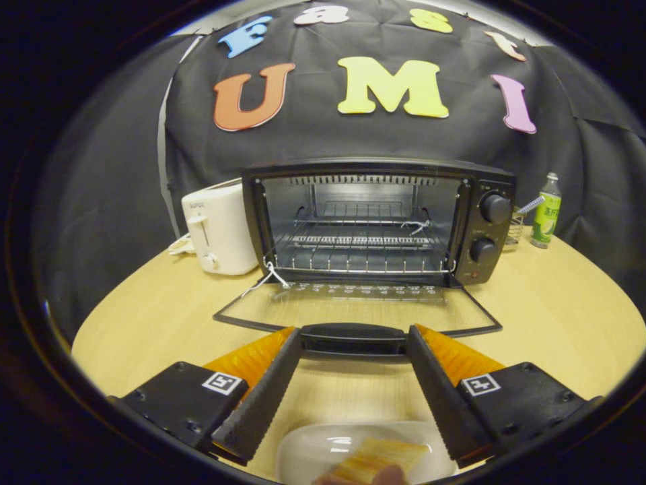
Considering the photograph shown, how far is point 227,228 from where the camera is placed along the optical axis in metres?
0.296

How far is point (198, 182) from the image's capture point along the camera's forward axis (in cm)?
69.2

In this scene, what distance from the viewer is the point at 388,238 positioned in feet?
1.086

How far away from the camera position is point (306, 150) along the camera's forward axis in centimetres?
60.0

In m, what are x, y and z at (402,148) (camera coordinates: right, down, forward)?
(0.224, -0.322, 0.553)

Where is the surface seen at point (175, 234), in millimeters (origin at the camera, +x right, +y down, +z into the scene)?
(-658, -45, 789)

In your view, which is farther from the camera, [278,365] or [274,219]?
[274,219]

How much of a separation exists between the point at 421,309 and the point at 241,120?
778mm

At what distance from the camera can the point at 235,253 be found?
31.8 cm

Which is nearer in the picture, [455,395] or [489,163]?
[455,395]

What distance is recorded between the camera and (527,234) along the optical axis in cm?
39.1

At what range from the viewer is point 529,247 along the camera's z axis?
0.323m

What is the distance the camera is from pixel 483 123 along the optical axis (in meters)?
0.448

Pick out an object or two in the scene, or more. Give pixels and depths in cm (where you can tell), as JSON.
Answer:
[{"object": "pale plate", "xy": [318, 450]}, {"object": "pale wooden desk", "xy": [548, 317]}, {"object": "toaster oven", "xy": [379, 222], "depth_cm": 39.7}, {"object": "food", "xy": [379, 458]}, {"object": "white toaster", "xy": [218, 228], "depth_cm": 29.4}, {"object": "green bottle", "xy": [546, 212]}]

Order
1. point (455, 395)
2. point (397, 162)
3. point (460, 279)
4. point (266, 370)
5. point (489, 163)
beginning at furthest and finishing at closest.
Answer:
1. point (489, 163)
2. point (460, 279)
3. point (397, 162)
4. point (266, 370)
5. point (455, 395)

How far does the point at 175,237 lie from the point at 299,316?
2.741 ft

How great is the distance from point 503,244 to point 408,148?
0.471 m

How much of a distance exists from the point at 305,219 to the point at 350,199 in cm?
11.0
